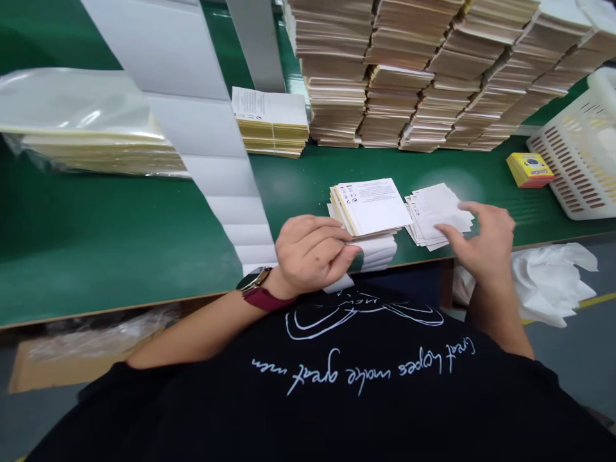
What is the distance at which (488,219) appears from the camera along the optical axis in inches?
7.91

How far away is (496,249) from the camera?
19.2 cm

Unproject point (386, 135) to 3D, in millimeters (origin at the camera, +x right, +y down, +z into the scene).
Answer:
(139, -230, 339)

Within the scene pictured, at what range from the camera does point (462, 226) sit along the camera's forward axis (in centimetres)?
27.4

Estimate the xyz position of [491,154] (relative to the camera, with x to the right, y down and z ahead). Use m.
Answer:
(0.405, -0.232, 0.360)

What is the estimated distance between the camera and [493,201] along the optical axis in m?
0.311

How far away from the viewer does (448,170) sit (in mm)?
342

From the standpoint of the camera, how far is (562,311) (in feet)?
1.266

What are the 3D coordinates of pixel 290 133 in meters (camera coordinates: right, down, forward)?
(-0.022, -0.180, 0.297)

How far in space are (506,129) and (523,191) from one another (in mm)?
171

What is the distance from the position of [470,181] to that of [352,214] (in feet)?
0.984

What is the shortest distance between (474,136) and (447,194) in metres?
0.165

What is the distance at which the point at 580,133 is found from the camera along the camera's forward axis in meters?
0.246

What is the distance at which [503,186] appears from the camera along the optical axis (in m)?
0.328

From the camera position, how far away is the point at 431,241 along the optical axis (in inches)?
11.24

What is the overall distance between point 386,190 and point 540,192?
41.2 centimetres
